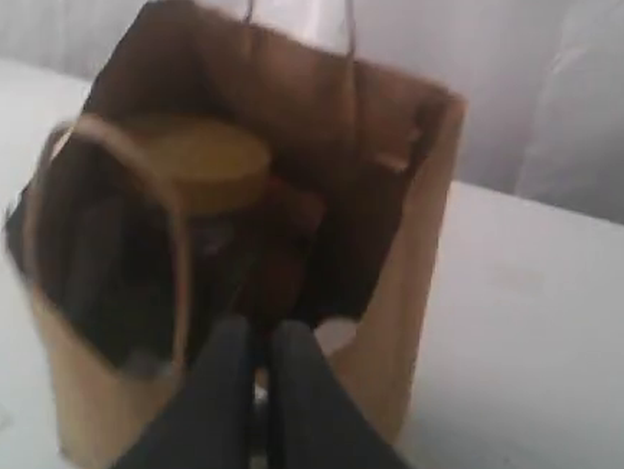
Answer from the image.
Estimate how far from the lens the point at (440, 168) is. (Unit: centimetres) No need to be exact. Roughly 33 cm from the viewpoint.
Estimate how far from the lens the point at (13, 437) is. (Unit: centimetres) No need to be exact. Roughly 51 cm from the viewpoint.
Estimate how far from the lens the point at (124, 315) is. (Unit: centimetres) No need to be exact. Roughly 39 cm from the viewpoint.
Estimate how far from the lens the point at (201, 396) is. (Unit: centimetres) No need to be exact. Roughly 9 cm from the viewpoint.
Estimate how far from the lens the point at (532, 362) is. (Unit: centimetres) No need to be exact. Roughly 58 cm from the viewpoint.
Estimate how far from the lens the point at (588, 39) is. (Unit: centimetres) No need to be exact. Roughly 67 cm from the viewpoint.
